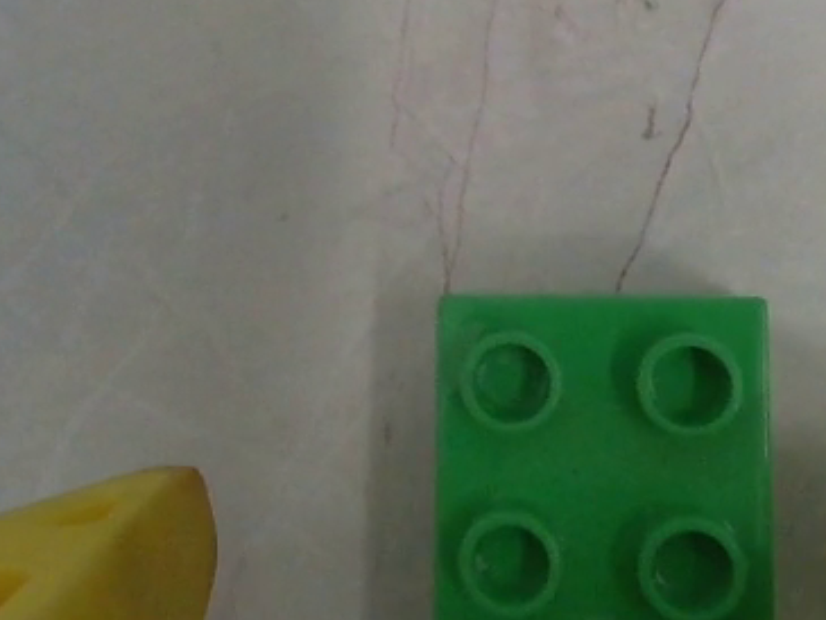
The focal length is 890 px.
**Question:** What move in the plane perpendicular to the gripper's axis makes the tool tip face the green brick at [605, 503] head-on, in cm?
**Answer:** right 0.8 cm, then up 1.0 cm

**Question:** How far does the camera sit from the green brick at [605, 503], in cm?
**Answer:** 8.2 cm

